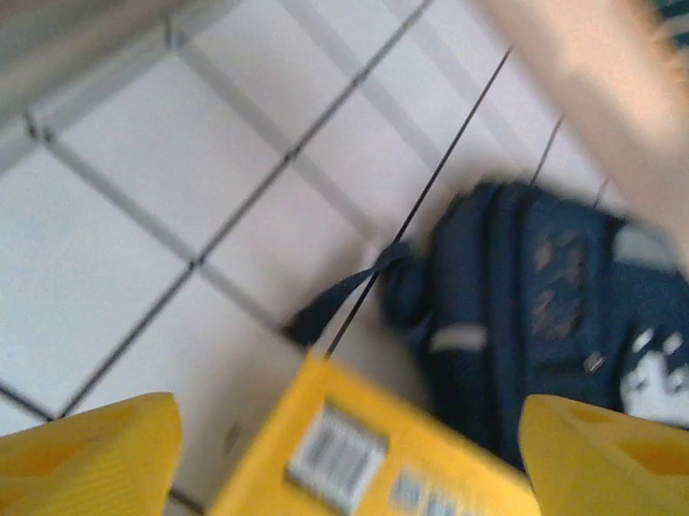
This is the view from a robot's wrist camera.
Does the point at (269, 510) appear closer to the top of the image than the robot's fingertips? No.
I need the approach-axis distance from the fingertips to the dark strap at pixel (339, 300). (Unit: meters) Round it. 0.16 meters more.
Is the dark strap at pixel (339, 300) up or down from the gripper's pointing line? Move down.
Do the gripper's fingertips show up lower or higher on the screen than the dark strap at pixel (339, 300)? In the photo, the gripper's fingertips appear lower than the dark strap at pixel (339, 300).
